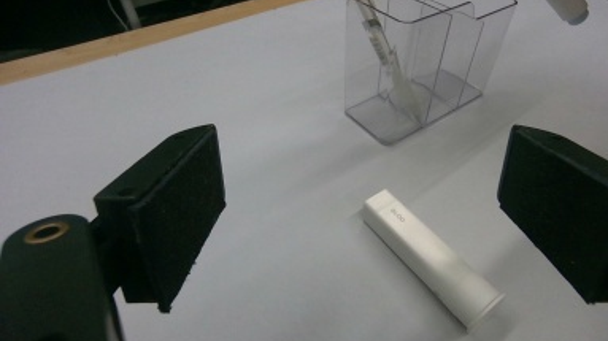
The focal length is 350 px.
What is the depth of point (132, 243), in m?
0.07
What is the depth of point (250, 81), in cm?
34.5
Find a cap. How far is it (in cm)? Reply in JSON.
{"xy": [432, 257], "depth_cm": 18.6}
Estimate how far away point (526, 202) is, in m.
0.09
